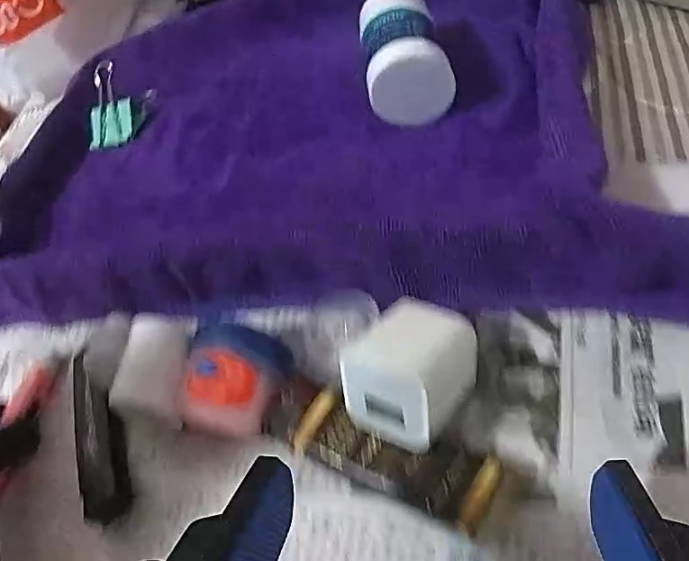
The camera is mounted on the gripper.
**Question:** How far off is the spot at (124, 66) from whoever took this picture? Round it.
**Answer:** 37 centimeters.

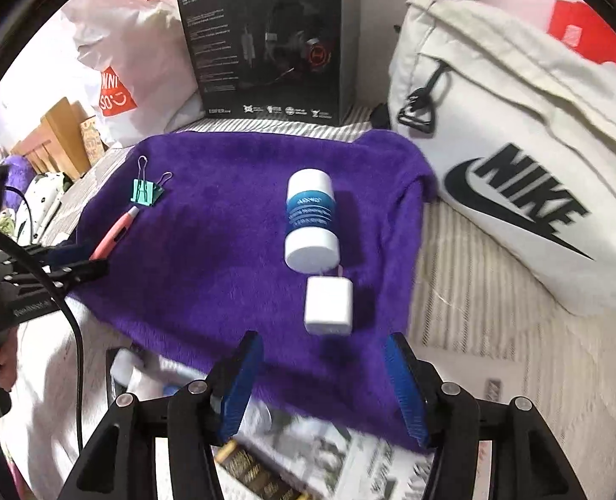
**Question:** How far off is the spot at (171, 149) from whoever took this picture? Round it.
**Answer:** 27 centimeters.

